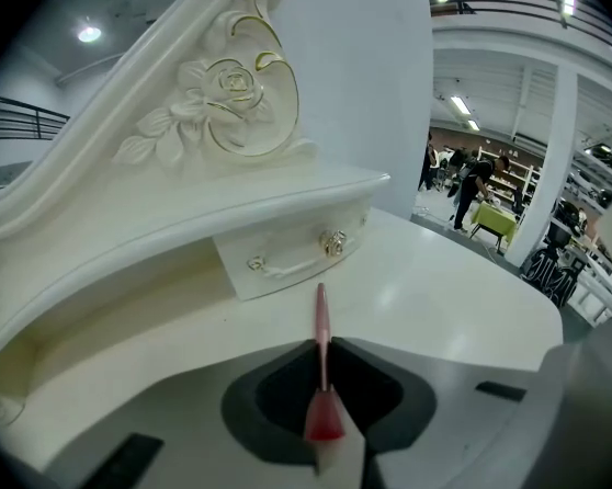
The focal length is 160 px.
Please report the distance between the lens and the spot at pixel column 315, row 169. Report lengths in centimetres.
19.1

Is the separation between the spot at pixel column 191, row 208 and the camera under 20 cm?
Yep.

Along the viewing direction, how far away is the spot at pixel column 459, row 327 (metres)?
0.098

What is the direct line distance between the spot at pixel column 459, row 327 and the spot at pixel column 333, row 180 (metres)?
0.173

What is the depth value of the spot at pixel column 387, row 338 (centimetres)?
10.4

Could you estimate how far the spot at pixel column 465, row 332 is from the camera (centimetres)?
9.2

